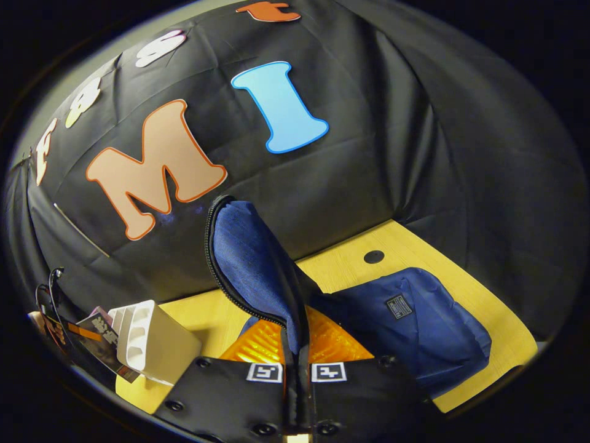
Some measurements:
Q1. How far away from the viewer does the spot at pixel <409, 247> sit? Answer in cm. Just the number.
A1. 42.8

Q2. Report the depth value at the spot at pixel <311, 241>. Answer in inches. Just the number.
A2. 20.9

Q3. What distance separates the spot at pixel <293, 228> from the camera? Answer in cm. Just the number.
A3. 49.9

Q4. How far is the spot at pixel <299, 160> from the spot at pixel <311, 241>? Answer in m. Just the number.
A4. 0.243

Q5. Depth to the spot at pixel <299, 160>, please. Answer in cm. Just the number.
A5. 42.5

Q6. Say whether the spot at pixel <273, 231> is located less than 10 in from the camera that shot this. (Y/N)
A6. N

